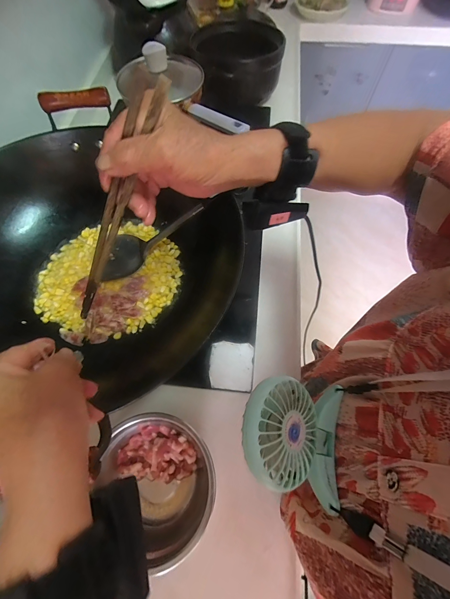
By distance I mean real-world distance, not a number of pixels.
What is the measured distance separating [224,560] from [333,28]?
1461 mm

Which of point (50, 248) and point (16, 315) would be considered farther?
point (50, 248)

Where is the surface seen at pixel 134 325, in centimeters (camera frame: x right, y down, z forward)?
(-14.0, 4.0, 41.2)

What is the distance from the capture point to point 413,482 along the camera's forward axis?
15.7 cm

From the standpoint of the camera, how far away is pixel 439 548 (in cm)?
13.4

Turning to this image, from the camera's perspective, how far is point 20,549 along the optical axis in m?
0.121

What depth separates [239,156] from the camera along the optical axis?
0.723ft

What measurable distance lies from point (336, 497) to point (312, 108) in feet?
4.919

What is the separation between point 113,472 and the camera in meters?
0.391

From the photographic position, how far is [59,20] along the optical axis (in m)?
0.683

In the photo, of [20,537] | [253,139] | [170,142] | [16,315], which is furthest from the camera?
[16,315]

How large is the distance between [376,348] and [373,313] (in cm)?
9.0

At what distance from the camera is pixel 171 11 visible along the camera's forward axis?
66.9 cm

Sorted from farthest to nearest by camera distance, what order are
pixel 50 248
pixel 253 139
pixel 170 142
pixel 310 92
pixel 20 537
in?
pixel 310 92, pixel 50 248, pixel 253 139, pixel 170 142, pixel 20 537

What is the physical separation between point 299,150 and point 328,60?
1.147 meters

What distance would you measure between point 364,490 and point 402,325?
0.405 ft

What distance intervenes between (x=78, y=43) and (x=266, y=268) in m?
0.827

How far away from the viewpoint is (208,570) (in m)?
0.367

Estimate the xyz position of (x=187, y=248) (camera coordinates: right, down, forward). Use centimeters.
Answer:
(-6.5, -9.0, 46.5)

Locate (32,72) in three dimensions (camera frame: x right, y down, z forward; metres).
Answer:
(-0.515, -0.606, 0.710)

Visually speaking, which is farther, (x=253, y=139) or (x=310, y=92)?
(x=310, y=92)

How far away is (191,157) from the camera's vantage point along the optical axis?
199 mm

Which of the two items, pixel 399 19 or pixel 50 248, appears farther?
pixel 399 19
